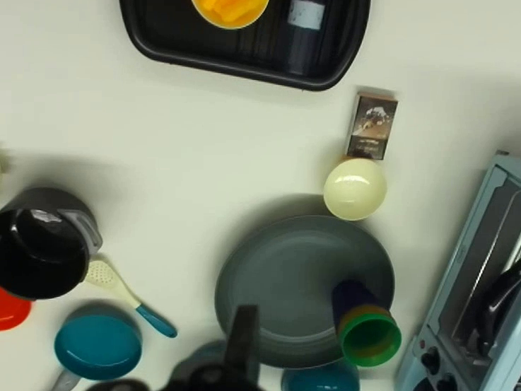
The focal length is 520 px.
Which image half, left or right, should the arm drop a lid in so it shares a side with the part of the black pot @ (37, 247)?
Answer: Left
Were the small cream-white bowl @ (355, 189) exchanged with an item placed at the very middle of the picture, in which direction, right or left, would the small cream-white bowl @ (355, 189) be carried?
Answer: Left
